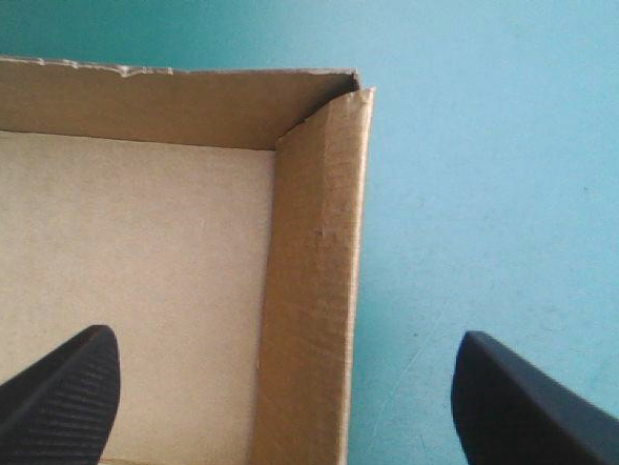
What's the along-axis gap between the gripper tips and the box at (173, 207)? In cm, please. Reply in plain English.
17 cm ahead.

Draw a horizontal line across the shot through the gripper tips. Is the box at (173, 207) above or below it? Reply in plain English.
The box at (173, 207) appears above the gripper tips in the shot.

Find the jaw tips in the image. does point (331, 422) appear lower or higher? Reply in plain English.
In the image, point (331, 422) appears lower than the jaw tips.

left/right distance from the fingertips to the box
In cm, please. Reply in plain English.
It's 6 cm to the left.

